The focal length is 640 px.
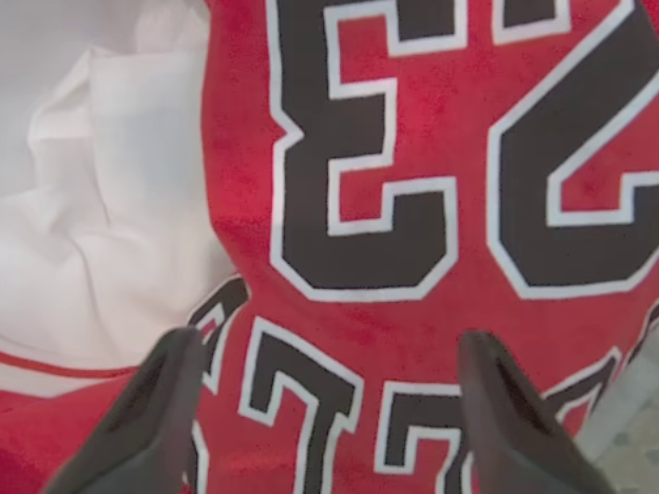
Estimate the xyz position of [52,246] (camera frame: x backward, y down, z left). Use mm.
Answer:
(-179, 0, 78)

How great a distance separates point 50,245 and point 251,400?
85 millimetres

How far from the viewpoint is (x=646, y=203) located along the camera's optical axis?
133 mm

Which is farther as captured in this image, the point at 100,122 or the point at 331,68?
the point at 100,122

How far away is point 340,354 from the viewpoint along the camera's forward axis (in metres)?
0.133

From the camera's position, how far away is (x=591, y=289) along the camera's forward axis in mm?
133

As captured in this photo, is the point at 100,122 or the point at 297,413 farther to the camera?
the point at 100,122

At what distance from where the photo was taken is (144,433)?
3.16 inches

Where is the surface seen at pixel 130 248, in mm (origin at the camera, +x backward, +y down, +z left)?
(-185, 1, 58)

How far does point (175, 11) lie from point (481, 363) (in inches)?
5.58

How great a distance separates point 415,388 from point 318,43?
7.7cm

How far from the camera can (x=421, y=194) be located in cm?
13.6

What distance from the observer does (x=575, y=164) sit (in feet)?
0.433

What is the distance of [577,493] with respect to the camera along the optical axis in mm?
71

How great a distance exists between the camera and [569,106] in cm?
13.2

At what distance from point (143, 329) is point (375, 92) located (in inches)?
3.67

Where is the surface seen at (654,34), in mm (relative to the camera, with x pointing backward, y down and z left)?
(-130, -42, -64)

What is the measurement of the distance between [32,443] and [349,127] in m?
0.102

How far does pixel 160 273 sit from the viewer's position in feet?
0.611

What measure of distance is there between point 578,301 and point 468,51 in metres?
0.056
